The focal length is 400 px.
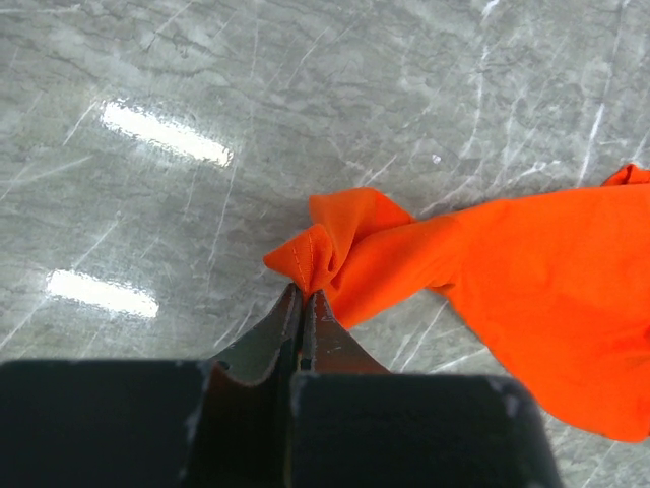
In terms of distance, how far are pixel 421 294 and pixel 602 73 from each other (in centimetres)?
24.7

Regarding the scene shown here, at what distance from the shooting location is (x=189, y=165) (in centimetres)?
24.7

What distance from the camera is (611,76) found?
13.40 inches

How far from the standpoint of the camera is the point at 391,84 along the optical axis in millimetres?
279

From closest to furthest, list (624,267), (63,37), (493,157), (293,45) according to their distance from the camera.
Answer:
(63,37) < (293,45) < (493,157) < (624,267)

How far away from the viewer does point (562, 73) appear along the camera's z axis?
1.061ft

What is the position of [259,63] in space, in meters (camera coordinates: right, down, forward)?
(-0.040, -0.115, 0.250)

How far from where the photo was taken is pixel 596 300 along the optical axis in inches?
13.62

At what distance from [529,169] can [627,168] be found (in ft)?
0.365

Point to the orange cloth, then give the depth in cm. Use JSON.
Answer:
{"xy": [528, 285], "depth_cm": 32.6}

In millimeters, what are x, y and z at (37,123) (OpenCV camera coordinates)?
(-159, -68, 219)

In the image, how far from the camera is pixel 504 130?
31.5 centimetres

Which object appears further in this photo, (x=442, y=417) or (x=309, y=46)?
(x=309, y=46)

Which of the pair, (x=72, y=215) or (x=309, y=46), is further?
(x=309, y=46)

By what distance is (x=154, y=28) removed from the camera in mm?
229

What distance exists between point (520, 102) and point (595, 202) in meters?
0.110

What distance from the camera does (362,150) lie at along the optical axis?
281mm

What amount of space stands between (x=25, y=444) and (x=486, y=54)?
34.6cm
